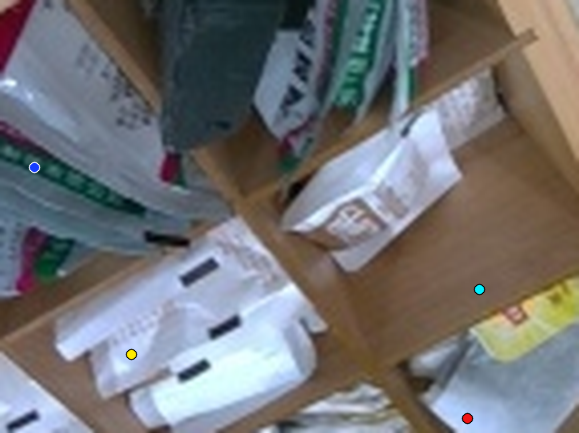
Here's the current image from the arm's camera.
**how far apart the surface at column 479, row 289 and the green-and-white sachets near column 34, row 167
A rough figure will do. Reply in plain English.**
The distance separating the surface at column 479, row 289 and the green-and-white sachets near column 34, row 167 is roughly 12 centimeters.

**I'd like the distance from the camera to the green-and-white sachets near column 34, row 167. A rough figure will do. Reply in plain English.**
The camera's distance to the green-and-white sachets near column 34, row 167 comes out to 19 centimeters.

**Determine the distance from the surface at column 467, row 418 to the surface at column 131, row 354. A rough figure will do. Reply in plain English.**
A straight line from the surface at column 467, row 418 to the surface at column 131, row 354 would be 10 centimeters long.

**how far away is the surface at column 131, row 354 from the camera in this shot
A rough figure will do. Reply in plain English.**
In this image, the depth of the surface at column 131, row 354 is roughly 24 centimeters.

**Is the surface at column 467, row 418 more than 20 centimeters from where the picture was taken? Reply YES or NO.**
YES.

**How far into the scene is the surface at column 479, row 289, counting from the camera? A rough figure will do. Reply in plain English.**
From the look of it, the surface at column 479, row 289 is 24 centimeters from the camera.

